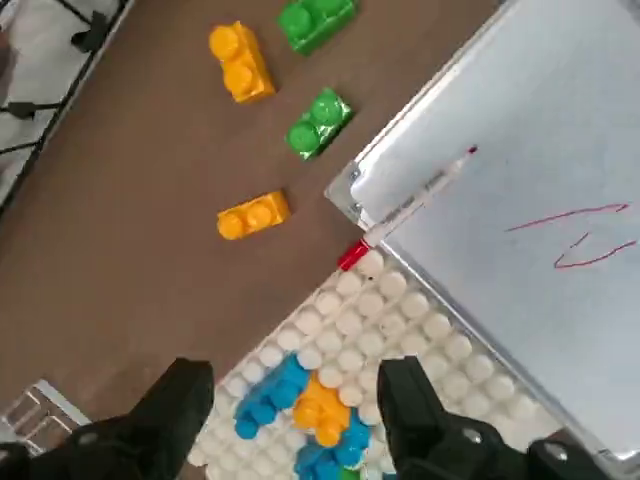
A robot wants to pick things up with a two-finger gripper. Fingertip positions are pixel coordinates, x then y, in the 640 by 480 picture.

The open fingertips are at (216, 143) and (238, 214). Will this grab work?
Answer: No

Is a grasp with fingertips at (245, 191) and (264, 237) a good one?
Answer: Yes

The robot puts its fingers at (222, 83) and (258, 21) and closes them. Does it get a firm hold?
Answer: Yes

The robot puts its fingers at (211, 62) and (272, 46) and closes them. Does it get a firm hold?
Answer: Yes

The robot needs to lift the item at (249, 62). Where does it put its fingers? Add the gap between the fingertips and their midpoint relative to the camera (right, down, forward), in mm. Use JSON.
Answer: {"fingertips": [[221, 75], [268, 55]], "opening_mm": 51, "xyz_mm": [-74, -169, 364]}

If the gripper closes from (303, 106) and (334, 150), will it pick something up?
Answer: Yes

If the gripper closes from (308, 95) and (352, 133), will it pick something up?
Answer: Yes

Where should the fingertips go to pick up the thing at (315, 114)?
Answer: [[300, 106], [339, 142]]

